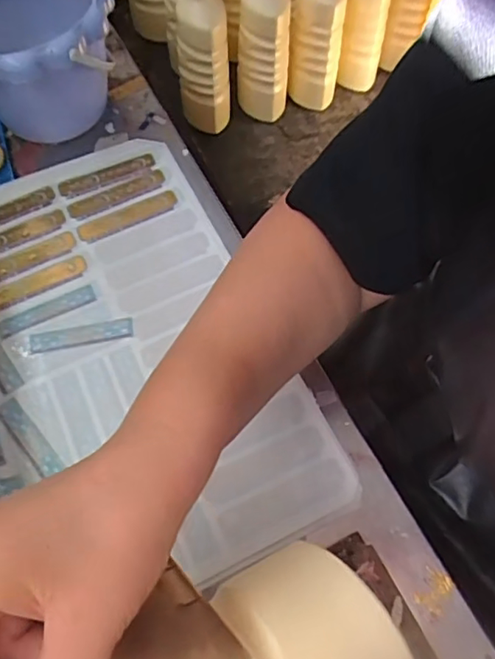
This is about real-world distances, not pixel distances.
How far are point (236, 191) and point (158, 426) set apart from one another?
658mm

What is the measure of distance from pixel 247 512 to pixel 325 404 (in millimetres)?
100

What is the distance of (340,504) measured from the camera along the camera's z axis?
0.398 metres

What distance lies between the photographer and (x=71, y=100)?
520 millimetres

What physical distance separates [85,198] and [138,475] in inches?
14.74

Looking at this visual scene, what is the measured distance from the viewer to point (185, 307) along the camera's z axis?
0.469 metres

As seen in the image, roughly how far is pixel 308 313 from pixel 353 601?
15.1cm

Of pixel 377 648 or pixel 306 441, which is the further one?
pixel 306 441

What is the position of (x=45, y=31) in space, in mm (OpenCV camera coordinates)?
(-194, -285, 557)

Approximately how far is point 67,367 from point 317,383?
0.198m

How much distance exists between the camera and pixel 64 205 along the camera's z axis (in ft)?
1.733

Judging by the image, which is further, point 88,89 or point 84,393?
point 88,89

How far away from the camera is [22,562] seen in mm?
198

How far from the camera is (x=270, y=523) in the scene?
395 millimetres

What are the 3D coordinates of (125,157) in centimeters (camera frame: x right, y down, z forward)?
(-11.8, -16.5, 55.4)

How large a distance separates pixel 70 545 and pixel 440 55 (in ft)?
0.858

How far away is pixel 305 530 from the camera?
0.393 meters

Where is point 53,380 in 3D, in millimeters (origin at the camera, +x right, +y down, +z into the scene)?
(-153, 40, 446)

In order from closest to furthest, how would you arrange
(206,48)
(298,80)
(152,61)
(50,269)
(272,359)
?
(272,359)
(50,269)
(206,48)
(298,80)
(152,61)

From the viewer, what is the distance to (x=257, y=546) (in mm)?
388

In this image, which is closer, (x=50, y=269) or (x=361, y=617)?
(x=361, y=617)

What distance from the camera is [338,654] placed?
238 millimetres

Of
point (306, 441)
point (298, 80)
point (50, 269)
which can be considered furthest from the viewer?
point (298, 80)
